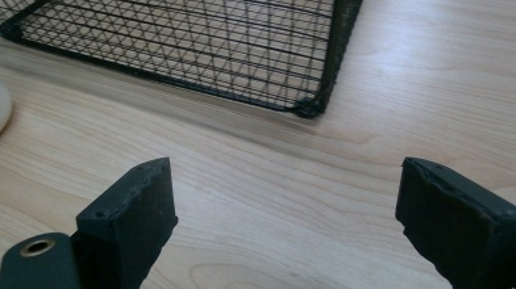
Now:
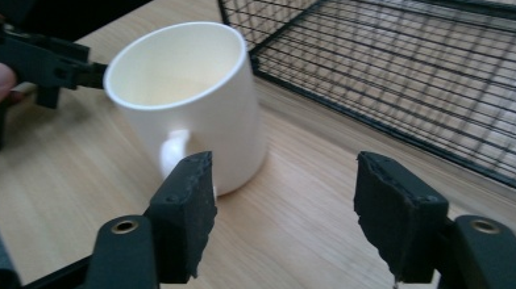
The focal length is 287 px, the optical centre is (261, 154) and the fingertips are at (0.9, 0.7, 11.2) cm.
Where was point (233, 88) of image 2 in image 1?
out of view
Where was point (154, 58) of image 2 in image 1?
out of view
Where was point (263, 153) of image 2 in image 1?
[9, 111]
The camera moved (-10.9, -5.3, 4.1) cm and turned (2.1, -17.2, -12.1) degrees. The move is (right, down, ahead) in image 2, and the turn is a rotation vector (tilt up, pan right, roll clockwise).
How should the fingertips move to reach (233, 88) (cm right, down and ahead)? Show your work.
Same point in image 1: out of view, so can't triangulate
Depth ≈ 14.7 cm
Right of the camera = (x - centre x) × depth / focal length = (233 - 261) × 14.7 / 287 = -1.4 cm
Down from the camera = (y - centre y) × depth / focal length = (88 - 154) × 14.7 / 287 = -3.4 cm
Offset = (right, down, depth) - fingertips = (-1.4, -3.4, 14.7) - (0.9, 0.7, 11.2) = (-2.3, -4.1, 3.5) cm
Is that point where the fingertips would close? no
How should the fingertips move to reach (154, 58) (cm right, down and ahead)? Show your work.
Same point in image 1: out of view, so can't triangulate
Depth ≈ 18.4 cm
Right of the camera = (x - centre x) × depth / focal length = (154 - 261) × 18.4 / 287 = -6.9 cm
Down from the camera = (y - centre y) × depth / focal length = (58 - 154) × 18.4 / 287 = -6.2 cm
Offset = (right, down, depth) - fingertips = (-6.9, -6.2, 18.4) - (0.9, 0.7, 11.2) = (-7.8, -6.9, 7.2) cm
Is that point where the fingertips would close? no
